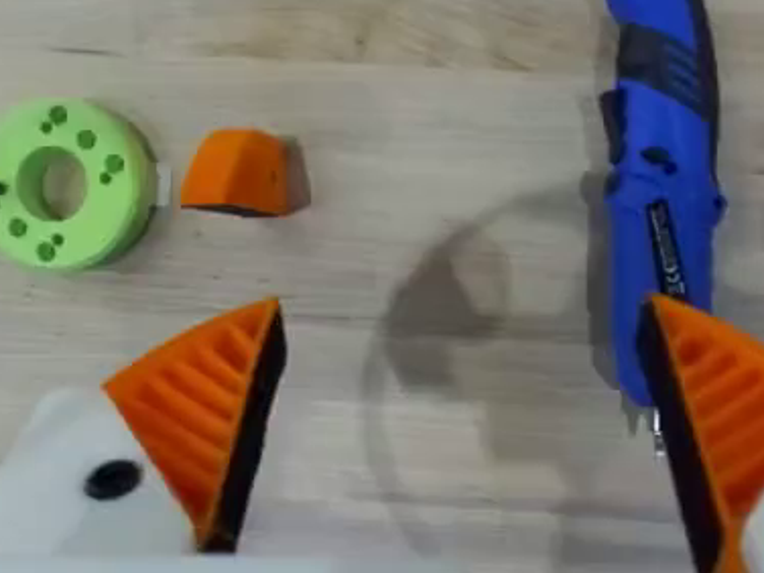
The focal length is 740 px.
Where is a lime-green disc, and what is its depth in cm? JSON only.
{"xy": [45, 131], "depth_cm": 37.8}
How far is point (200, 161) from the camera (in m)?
0.32
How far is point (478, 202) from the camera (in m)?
0.38
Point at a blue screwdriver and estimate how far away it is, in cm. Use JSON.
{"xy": [659, 106], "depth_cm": 33.9}
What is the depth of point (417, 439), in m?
0.39
